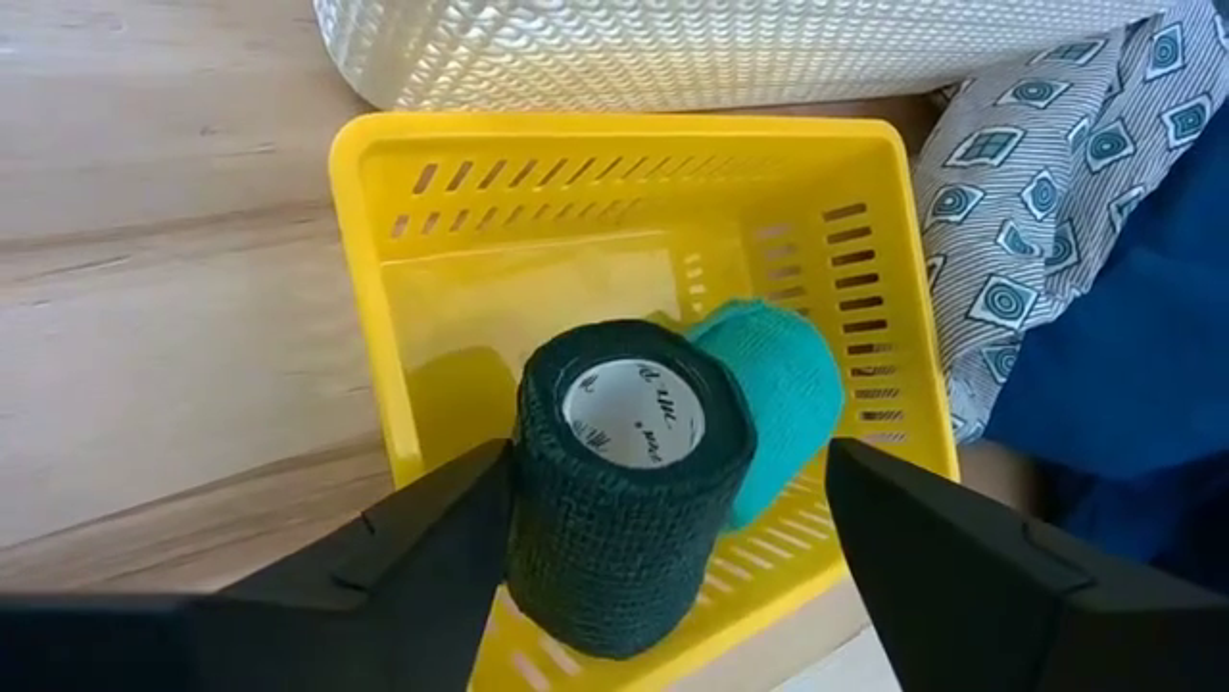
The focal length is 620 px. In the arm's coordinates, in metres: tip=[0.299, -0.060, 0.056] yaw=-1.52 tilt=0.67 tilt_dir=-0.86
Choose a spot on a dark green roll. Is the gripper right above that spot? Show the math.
Dark green roll: pixel (548, 521)
Spot straight below the gripper: (677, 460)
Error right in the image ≈ -0.022 m
Error up in the image ≈ -0.009 m
Image right, in the arm's axes = (cos(yaw), sin(yaw)) = (cos(-1.52), sin(-1.52)) = (0.051, -0.999)
Image up, in the arm's axes = (-sin(yaw), cos(yaw)) = (0.999, 0.051)
Move = error right · image right + error up · image up = -0.022 · (0.051, -0.999) + (-0.009) · (0.999, 0.051) = (-0.010, 0.022) m
Target = tip + move = (0.299, -0.060) + (-0.010, 0.022) = (0.289, -0.038) m
Length of the move = √((-0.010)² + 0.022²) = 0.024 m
Lined up (within 0.02 m)? 0.024 ≥ 0.02, so no
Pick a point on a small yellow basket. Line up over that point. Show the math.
Small yellow basket: pixel (413, 289)
Spot straight below the gripper: (677, 460)
Error right in the image ≈ -0.029 m
Error up in the image ≈ 0.037 m
Image right, in the arm's axes = (cos(yaw), sin(yaw)) = (cos(-1.52), sin(-1.52)) = (0.051, -0.999)
Image up, in the arm's axes = (-sin(yaw), cos(yaw)) = (0.999, 0.051)
Move = error right · image right + error up · image up = -0.029 · (0.051, -0.999) + 0.037 · (0.999, 0.051) = (0.035, 0.031) m
Target = tip + move = (0.299, -0.060) + (0.035, 0.031) = (0.334, -0.029) m
Length of the move = √(0.035² + 0.031²) = 0.047 m
Lined up to begin with (within 0.02 m)? 0.047 ≥ 0.02, so no
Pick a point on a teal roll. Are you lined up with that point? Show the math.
Teal roll: pixel (788, 385)
Spot straight below the gripper: (677, 460)
Error right in the image ≈ 0.047 m
Error up in the image ≈ 0.013 m
Image right, in the arm's axes = (cos(yaw), sin(yaw)) = (cos(-1.52), sin(-1.52)) = (0.051, -0.999)
Image up, in the arm's axes = (-sin(yaw), cos(yaw)) = (0.999, 0.051)
Move = error right · image right + error up · image up = 0.047 · (0.051, -0.999) + 0.013 · (0.999, 0.051) = (0.015, -0.046) m
Target = tip + move = (0.299, -0.060) + (0.015, -0.046) = (0.314, -0.106) m
Length of the move = √(0.015² + (-0.046)²) = 0.048 m
Lined up (within 0.02 m)? 0.048 ≥ 0.02, so no
